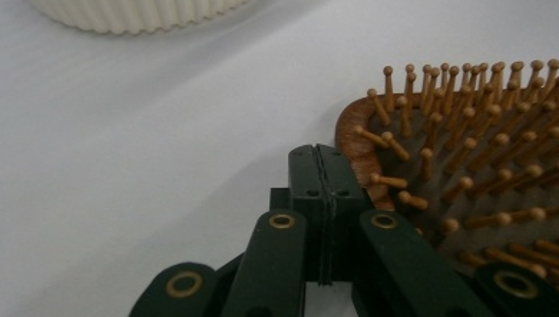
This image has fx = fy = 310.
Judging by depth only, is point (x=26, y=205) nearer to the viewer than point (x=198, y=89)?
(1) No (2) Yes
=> 2
